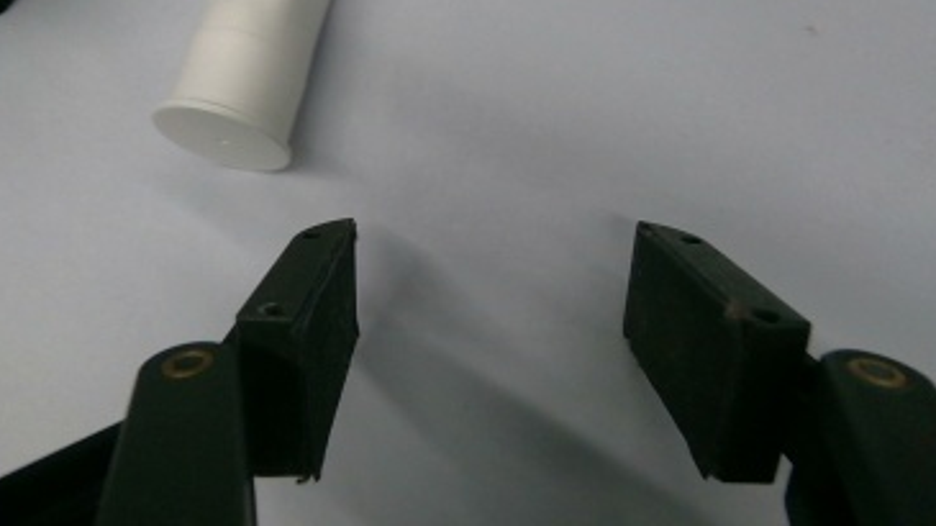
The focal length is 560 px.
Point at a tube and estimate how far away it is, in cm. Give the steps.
Position in the image: (267, 29)
Endpoints: (204, 14), (315, 45)
Size in pixels = √((315 − 204)² + (45 − 14)²) = 115 px
Actual size ≈ 2.2 cm
Distance = focal length × actual size ÷ size in pixels = 560 × 2.2 ÷ 115 = 10.7 cm
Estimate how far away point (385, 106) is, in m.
0.13
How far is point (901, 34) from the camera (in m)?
0.12
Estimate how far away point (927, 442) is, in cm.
5.3
